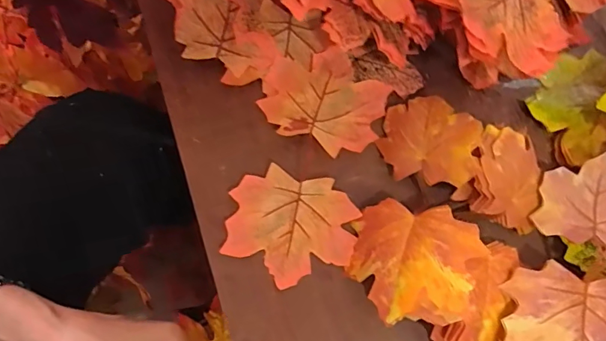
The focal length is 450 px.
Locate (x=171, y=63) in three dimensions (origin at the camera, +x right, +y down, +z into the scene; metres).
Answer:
(-0.106, -0.086, 0.360)

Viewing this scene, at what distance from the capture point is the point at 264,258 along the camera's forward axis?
32.7cm

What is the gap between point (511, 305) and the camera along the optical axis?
306 millimetres

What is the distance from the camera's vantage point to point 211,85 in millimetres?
354

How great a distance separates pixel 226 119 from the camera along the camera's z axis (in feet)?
1.139

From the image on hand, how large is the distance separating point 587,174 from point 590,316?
0.317 feet

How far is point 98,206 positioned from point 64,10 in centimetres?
18.1

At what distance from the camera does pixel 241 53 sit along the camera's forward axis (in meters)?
0.350

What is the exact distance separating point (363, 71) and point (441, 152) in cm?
9.4

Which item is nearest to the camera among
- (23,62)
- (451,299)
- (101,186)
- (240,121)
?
(451,299)

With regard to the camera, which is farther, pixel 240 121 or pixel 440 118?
pixel 240 121

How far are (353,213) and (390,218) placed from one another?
0.029 m

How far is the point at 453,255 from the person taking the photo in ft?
0.953

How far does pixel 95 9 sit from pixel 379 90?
0.262 m

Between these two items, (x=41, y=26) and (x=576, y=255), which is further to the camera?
(x=41, y=26)

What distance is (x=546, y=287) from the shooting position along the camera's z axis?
11.81 inches

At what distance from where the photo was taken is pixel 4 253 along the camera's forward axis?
41.5cm

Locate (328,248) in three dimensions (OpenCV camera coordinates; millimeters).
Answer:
(19, 57, 327)

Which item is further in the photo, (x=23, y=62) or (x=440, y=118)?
(x=23, y=62)

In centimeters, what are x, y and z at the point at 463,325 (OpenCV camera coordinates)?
(10.5, 10.1, 29.2)

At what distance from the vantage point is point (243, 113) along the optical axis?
1.141 feet

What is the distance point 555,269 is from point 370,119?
0.539 feet

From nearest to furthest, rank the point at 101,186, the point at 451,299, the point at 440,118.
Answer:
the point at 451,299, the point at 440,118, the point at 101,186
